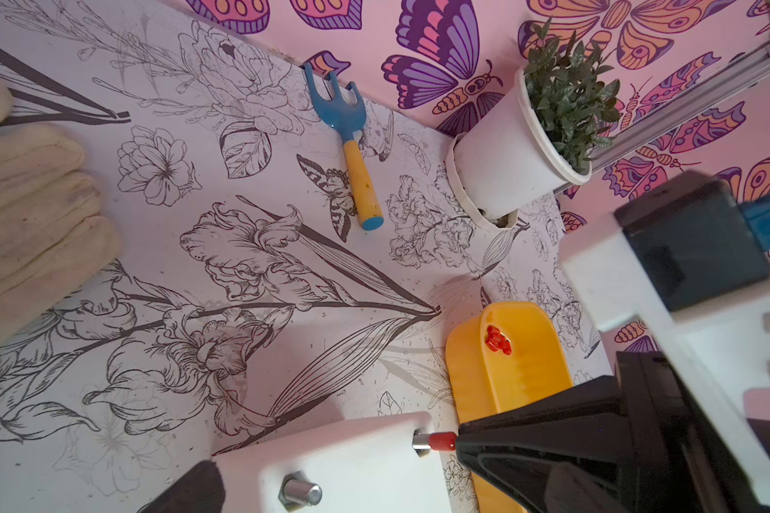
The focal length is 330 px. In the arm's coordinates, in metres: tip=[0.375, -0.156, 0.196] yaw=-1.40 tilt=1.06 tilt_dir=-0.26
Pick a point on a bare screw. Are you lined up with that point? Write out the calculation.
Bare screw: at (301, 490)
Spot straight below the gripper: (286, 477)
Gap right in the picture ≈ 0.003 m
Gap up in the picture ≈ -0.005 m
Picture right, in the arm's axes = (cos(yaw), sin(yaw)) = (cos(-1.40), sin(-1.40)) = (0.170, -0.985)
Picture up, in the arm's axes = (-sin(yaw), cos(yaw)) = (0.985, 0.170)
Move = gap right · picture right + gap up · picture up = 0.003 · (0.170, -0.985) + (-0.005) · (0.985, 0.170) = (-0.004, -0.004) m
Goal = tip + move = (0.375, -0.156) + (-0.004, -0.004) = (0.371, -0.160) m
Length of the move = √((-0.004)² + (-0.004)²) = 0.006 m
Lined up (within 0.02 m)? 0.006 < 0.02, so yes
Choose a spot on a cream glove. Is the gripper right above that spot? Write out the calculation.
Cream glove: at (2, 207)
Spot straight below the gripper: (286, 477)
Gap right in the picture ≈ -0.152 m
Gap up in the picture ≈ 0.132 m
Picture right, in the arm's axes = (cos(yaw), sin(yaw)) = (cos(-1.40), sin(-1.40)) = (0.170, -0.985)
Picture up, in the arm's axes = (-sin(yaw), cos(yaw)) = (0.985, 0.170)
Move = gap right · picture right + gap up · picture up = -0.152 · (0.170, -0.985) + 0.132 · (0.985, 0.170) = (0.104, 0.172) m
Goal = tip + move = (0.375, -0.156) + (0.104, 0.172) = (0.479, 0.016) m
Length of the move = √(0.104² + 0.172²) = 0.201 m
Lined up (within 0.02 m)? 0.201 ≥ 0.02, so no
